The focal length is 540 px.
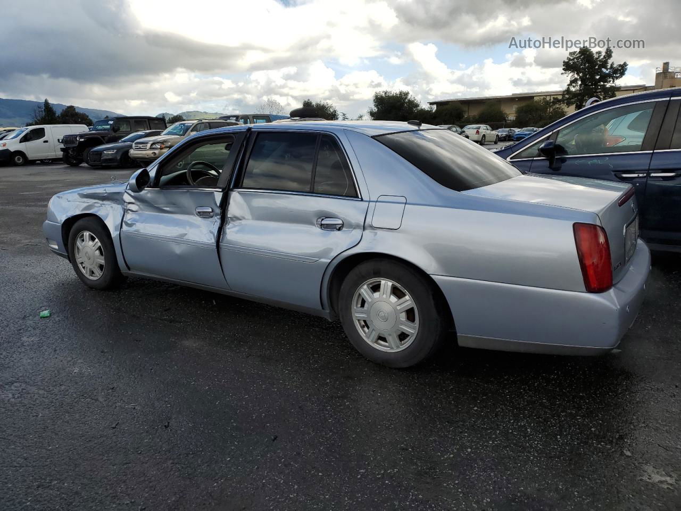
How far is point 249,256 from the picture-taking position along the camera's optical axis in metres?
3.72

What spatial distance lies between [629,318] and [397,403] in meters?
1.32

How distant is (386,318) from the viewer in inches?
128

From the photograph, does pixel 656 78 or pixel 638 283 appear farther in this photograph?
pixel 656 78

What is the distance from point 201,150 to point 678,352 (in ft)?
12.5

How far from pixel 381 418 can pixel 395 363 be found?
20.6 inches

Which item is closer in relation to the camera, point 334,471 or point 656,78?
point 334,471

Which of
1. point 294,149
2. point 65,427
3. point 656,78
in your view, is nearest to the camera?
point 65,427

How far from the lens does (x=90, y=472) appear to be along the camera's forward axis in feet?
8.04

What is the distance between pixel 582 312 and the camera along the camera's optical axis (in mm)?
2699

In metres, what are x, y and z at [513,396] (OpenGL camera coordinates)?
(0.97, -0.79, -3.00)

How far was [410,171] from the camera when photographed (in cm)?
324

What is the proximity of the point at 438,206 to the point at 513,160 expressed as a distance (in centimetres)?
305

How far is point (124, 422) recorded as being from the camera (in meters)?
2.86

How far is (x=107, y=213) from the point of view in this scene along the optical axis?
185 inches

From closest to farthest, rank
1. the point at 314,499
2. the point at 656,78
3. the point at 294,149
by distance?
the point at 314,499, the point at 294,149, the point at 656,78

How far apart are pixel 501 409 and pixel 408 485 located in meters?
0.83

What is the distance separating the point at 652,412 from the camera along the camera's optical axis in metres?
2.78

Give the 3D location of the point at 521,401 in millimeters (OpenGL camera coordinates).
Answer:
(996, -803, -2955)

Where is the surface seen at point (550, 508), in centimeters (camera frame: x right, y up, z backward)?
(84, -101, -213)

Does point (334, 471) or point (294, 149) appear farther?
point (294, 149)

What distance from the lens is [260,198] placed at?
3.73 metres

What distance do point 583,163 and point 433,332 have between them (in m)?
3.10
